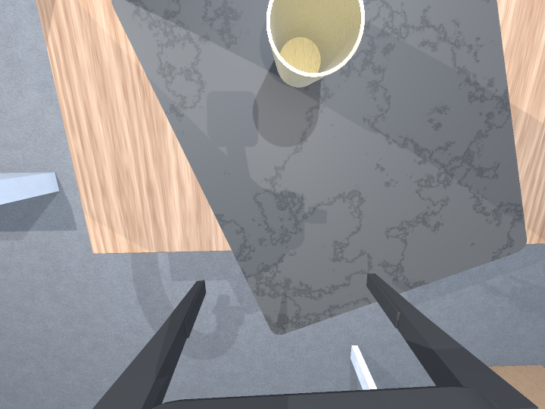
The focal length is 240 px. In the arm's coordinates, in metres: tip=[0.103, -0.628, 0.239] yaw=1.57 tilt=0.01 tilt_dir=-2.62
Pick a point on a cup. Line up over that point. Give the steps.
Cup: at (312, 36)
Spot straight below the gripper: (274, 200)
Error right in the image ≈ 0.050 m
Error up in the image ≈ 0.200 m
Image right, in the arm's axes = (cos(yaw), sin(yaw)) = (cos(1.57), sin(1.57)) = (0.001, 1.000)
Image up, in the arm's axes = (-sin(yaw), cos(yaw)) = (-1.000, 0.001)
Move = error right × image right + error up × image up = 0.050 × (0.001, 1.000) + 0.200 × (-1.000, 0.001) = (-0.200, 0.050) m
New position = tip + move = (0.103, -0.628) + (-0.200, 0.050) = (-0.097, -0.578) m
Length of the move = √((-0.200)² + 0.050²) = 0.206 m
Lined up to begin with (within 0.02 m)? 0.206 ≥ 0.02, so no
